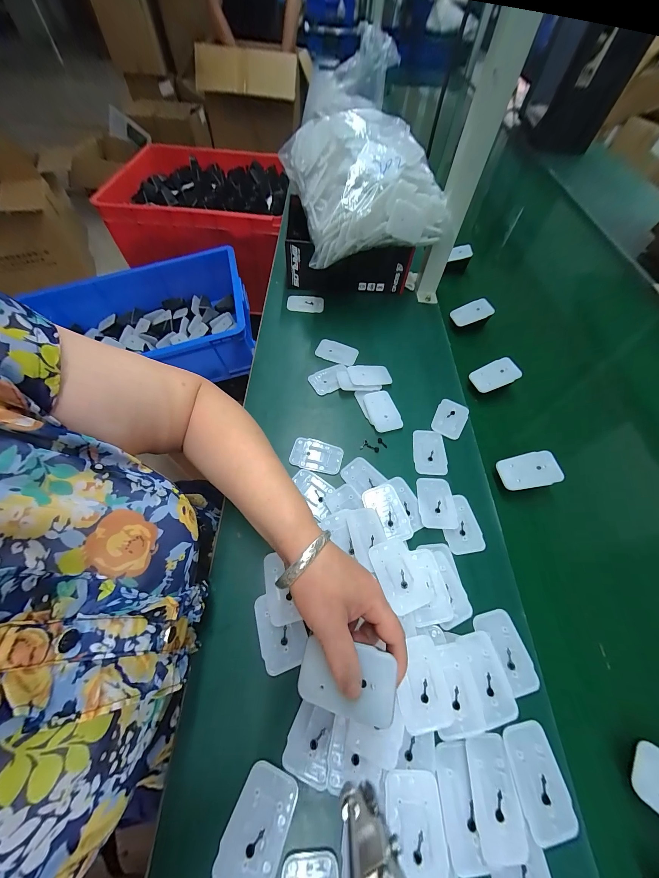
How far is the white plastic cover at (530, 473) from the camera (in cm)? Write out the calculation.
Endpoints: (500, 480), (559, 464)
Real size ≈ 8.0 cm
Size in pixels = √((559 - 500)² + (480 - 464)²) = 61 px
Focal length ≈ 280 px
Depth = focal length × real size / size in pixels = 280 × 8.0 / 61 = 36.7 cm
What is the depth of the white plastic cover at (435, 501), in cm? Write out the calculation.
Endpoints: (431, 478), (441, 529)
Real size ≈ 6.7 cm
Size in pixels = √((441 - 431)² + (529 - 478)²) = 52 px
Depth = focal length × real size / size in pixels = 280 × 6.7 / 52 = 36.1 cm
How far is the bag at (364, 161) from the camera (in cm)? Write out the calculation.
Endpoints: (367, 24), (430, 245)
Real size ≈ 39.9 cm
Size in pixels = √((430 - 367)² + (245 - 24)²) = 230 px
Depth = focal length × real size / size in pixels = 280 × 39.9 / 230 = 48.6 cm
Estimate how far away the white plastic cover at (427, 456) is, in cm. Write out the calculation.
Endpoints: (430, 430), (430, 476)
Real size ≈ 6.5 cm
Size in pixels = 476 - 430 = 46 px
Depth = focal length × real size / size in pixels = 280 × 6.5 / 46 = 39.6 cm
